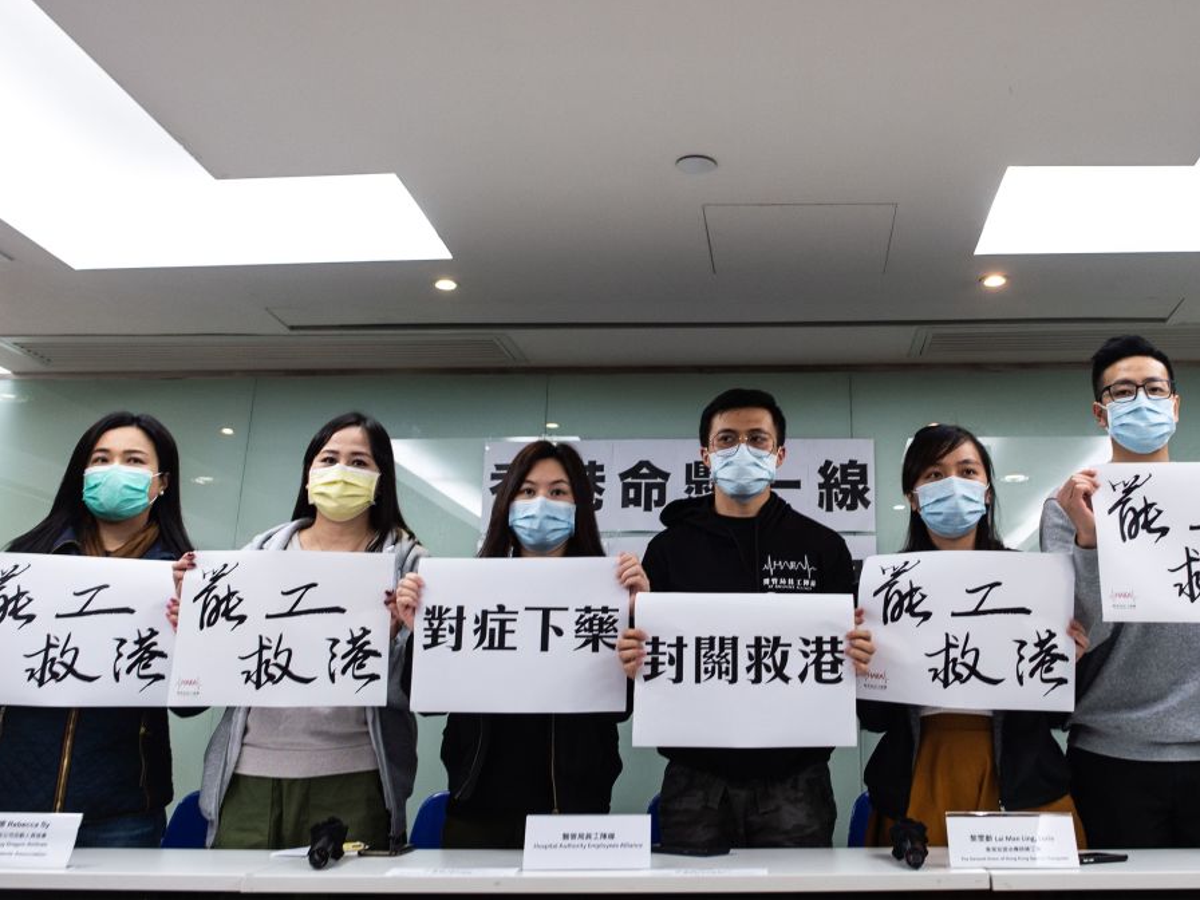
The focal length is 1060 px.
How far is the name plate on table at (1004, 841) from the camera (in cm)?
154.8
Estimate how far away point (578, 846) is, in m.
1.564
